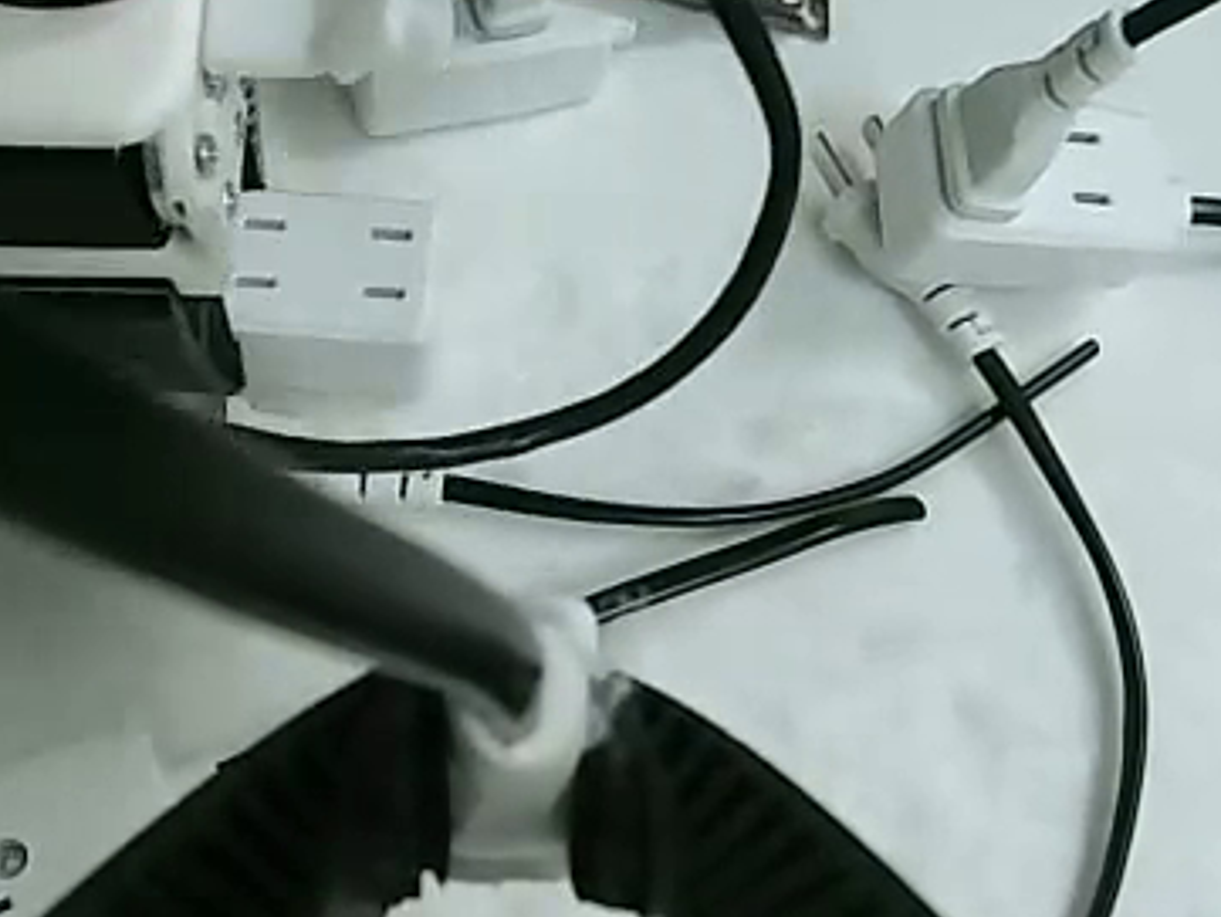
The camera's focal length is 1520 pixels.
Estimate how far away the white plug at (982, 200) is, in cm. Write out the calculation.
True span ≈ 5.7 cm
Opposite edges: (853, 250), (1153, 135)
Span in the image = √((1153 − 853)² + (250 − 135)²) = 321 px
Depth = focal length × true span ÷ span in the image = 1520 × 5.7 ÷ 321 = 27.0 cm
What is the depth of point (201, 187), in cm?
19.5
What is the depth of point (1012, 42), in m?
0.316
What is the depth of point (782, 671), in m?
0.259
